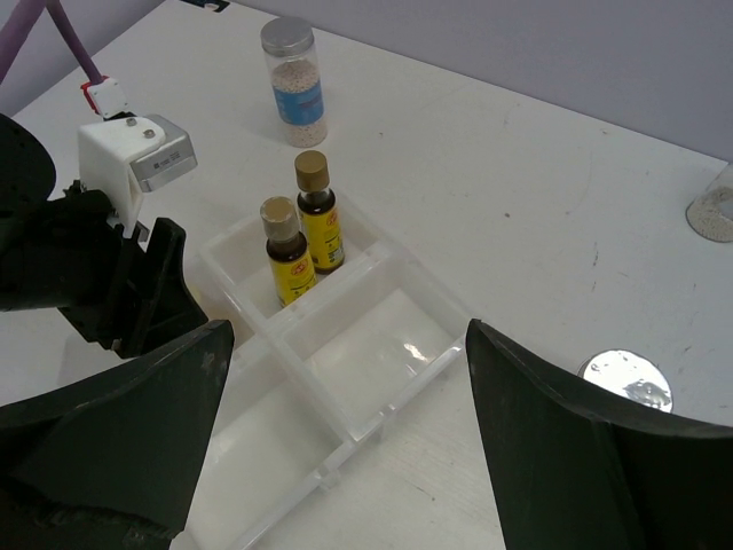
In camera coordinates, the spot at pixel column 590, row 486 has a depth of 7 cm.
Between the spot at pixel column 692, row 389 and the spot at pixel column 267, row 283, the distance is 45 cm.
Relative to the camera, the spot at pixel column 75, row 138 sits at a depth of 64 cm.
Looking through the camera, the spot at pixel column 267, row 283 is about 50 cm away.
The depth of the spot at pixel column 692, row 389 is 43 cm.
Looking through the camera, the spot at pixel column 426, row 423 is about 43 cm away.
